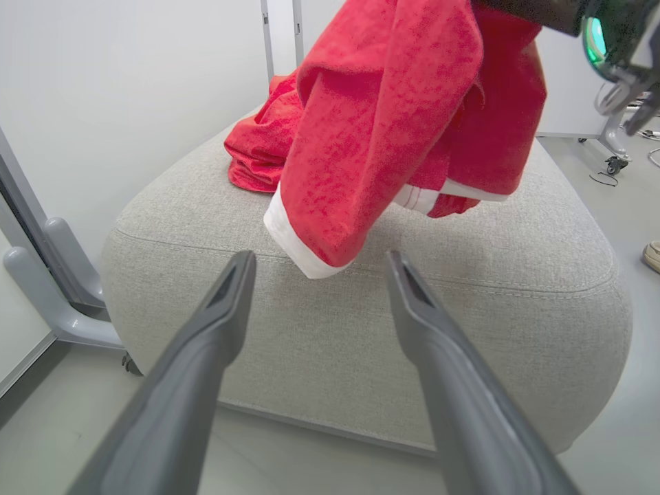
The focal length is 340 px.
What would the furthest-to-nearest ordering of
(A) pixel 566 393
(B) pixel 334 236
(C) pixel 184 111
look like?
(C) pixel 184 111, (A) pixel 566 393, (B) pixel 334 236

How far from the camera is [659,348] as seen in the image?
23.65 inches

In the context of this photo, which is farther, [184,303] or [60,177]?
[60,177]

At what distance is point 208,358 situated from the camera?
0.076 metres

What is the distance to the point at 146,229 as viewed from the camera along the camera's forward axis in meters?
0.350

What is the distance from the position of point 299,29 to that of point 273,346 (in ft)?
4.272

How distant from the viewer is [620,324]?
0.264m

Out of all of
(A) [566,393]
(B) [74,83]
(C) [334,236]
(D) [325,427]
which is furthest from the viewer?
(B) [74,83]

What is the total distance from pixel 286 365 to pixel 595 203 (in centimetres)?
114.5

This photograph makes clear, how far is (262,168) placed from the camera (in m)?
0.348

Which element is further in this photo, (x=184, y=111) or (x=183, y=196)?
(x=184, y=111)

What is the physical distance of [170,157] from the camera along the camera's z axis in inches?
32.72

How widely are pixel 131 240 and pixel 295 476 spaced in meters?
0.373

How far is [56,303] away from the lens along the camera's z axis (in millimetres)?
565

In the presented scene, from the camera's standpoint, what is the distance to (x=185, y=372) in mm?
70

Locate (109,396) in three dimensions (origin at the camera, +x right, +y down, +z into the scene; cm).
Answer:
(-36.9, 24.9, 56.0)

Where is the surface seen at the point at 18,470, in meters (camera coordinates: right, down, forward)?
(-0.451, 0.325, 0.468)

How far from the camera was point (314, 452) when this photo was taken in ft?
1.589

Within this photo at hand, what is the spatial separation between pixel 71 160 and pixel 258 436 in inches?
22.06

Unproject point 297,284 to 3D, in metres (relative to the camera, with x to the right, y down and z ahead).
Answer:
(-0.029, 0.033, 0.298)

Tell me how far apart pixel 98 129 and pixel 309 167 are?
63.6 centimetres

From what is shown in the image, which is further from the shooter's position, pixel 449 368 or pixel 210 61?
pixel 210 61

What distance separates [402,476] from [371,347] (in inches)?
10.84
